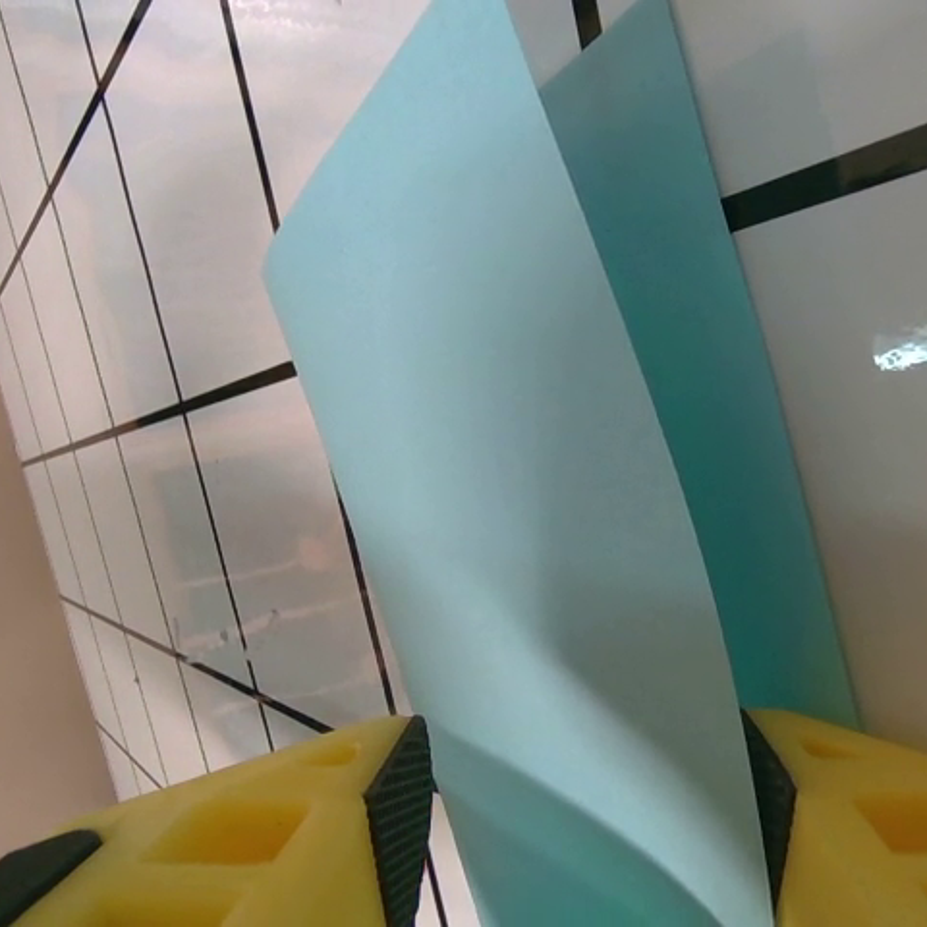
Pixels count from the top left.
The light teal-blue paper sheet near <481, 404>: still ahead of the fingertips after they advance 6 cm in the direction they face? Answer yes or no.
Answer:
no
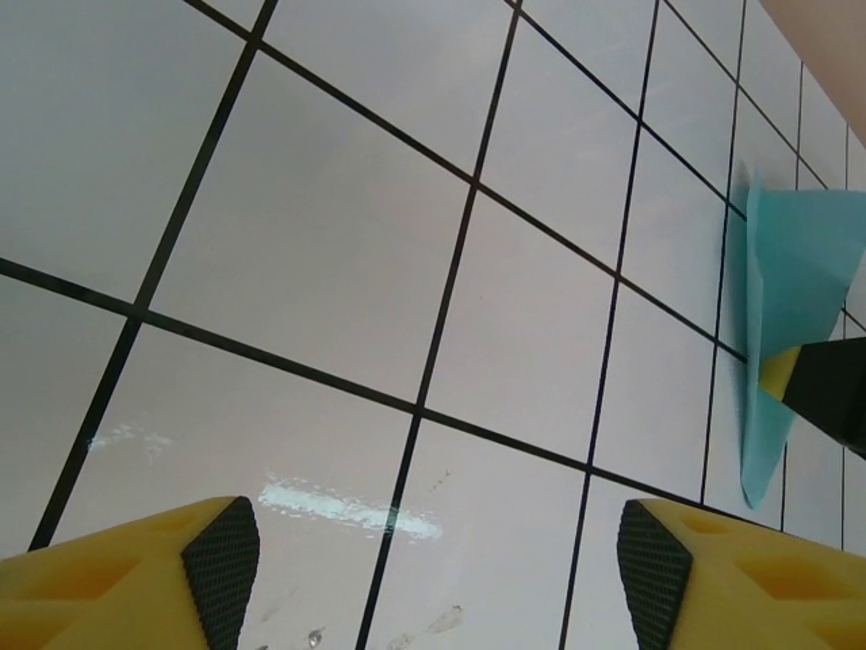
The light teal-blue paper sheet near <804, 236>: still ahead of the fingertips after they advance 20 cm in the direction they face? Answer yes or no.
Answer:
yes
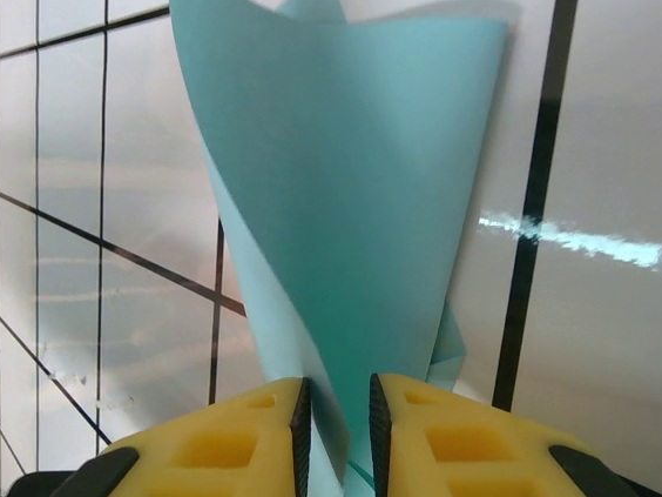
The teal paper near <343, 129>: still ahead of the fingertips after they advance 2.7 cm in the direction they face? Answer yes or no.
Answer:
yes
